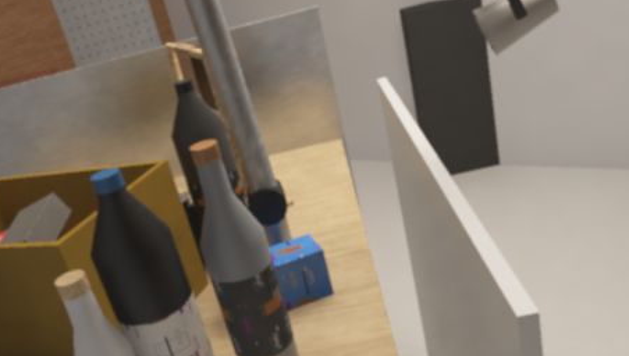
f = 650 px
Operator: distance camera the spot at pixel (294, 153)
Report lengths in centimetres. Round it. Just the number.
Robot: 156
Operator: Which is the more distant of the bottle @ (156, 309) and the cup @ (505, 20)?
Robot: cup
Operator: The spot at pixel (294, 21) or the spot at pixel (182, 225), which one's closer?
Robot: spot at pixel (182, 225)
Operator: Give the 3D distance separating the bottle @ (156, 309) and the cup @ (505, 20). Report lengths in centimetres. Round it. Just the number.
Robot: 61
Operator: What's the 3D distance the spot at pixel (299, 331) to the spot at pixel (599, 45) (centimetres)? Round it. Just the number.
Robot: 227
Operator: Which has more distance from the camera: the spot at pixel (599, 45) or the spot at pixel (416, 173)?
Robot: spot at pixel (599, 45)
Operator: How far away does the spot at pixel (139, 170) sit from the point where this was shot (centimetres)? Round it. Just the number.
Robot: 99
